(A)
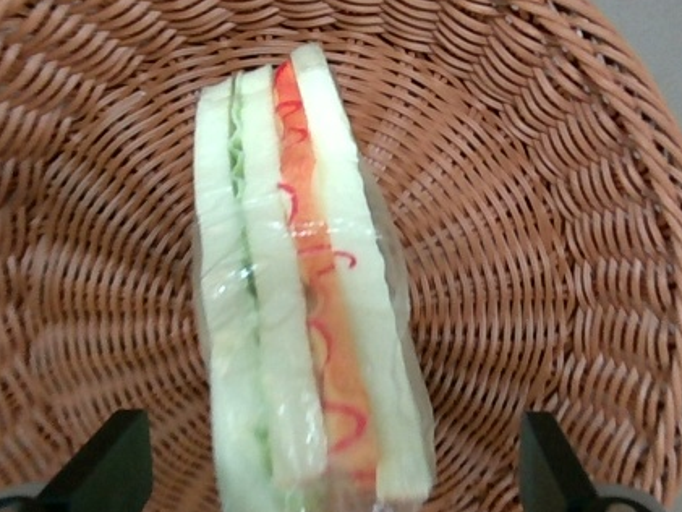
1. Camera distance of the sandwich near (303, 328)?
around 16.4 cm
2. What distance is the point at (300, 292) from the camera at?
around 16.6 cm
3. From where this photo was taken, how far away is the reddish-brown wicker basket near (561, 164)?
around 22.8 cm
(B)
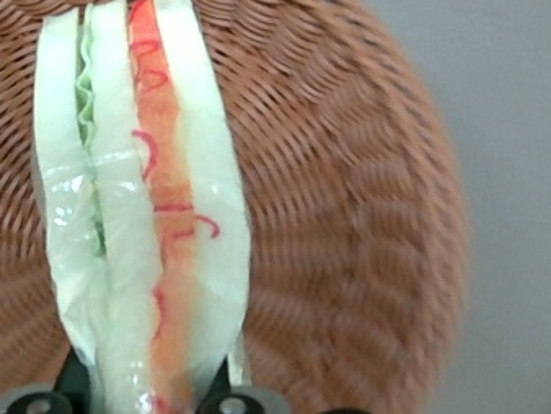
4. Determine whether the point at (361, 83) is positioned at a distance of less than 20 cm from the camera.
no
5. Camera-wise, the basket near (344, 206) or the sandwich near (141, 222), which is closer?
the sandwich
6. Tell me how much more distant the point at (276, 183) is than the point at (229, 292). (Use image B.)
around 15.8 cm
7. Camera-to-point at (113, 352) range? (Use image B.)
around 13.2 cm
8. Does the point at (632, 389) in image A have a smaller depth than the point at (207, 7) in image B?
yes
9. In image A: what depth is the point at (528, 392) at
around 25.4 cm
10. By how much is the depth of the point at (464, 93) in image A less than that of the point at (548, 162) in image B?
9.4 cm
